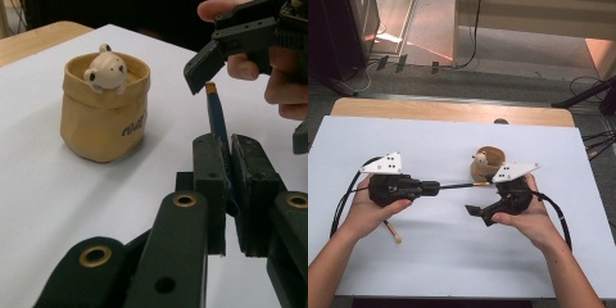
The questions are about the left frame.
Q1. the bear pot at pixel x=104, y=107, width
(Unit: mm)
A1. 73

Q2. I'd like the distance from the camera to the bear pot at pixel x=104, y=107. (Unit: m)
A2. 0.227

